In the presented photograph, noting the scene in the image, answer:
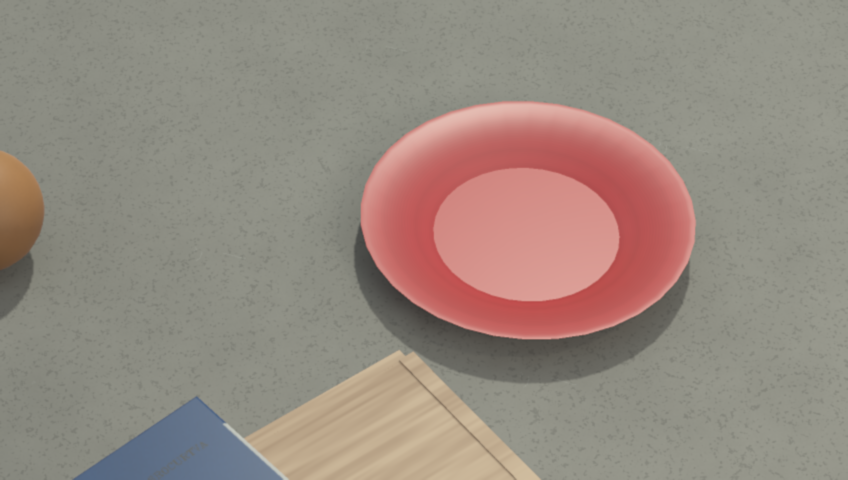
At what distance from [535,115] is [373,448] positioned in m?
0.385

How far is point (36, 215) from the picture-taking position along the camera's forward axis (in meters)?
0.854

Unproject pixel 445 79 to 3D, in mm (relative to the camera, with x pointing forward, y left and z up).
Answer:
(972, -11, 81)

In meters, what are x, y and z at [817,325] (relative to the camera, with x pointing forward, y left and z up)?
(0.860, -0.176, -0.038)

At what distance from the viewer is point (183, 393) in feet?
2.713

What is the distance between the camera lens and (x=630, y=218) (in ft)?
2.937

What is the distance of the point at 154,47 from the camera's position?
38.80 inches

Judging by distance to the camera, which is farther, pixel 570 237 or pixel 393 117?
pixel 393 117

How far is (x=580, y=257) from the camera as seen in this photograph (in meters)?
0.881

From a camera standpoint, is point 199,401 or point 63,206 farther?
point 63,206

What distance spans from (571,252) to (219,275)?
16.2 cm

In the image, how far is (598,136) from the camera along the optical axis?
924 mm

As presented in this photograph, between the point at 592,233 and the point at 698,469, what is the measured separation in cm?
13.8

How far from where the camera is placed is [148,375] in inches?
32.82

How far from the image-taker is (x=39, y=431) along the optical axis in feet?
2.662

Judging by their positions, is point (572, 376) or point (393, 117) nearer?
point (572, 376)

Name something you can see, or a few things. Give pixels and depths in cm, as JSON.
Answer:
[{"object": "plate", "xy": [528, 220], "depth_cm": 89.7}]

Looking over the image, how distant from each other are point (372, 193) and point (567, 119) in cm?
10.8
